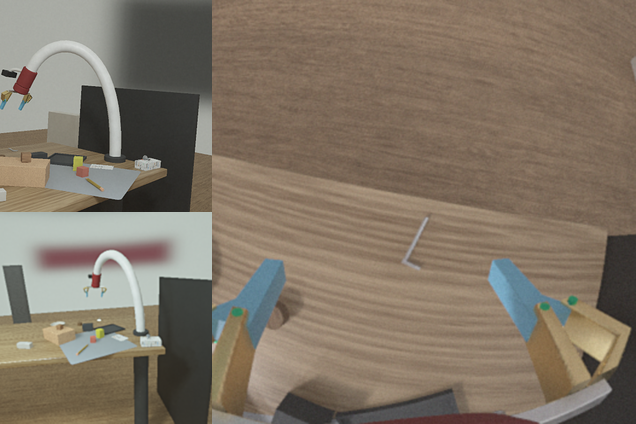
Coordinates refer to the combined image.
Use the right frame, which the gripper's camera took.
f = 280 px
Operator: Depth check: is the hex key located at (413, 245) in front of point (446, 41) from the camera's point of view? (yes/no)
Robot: Yes.
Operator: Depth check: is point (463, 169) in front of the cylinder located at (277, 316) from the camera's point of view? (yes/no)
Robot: No.
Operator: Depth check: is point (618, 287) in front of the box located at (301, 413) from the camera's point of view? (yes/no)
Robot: No.
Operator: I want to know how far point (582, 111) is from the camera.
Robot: About 122 centimetres.
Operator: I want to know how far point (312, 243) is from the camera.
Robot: About 30 centimetres.
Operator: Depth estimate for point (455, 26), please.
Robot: About 118 centimetres.
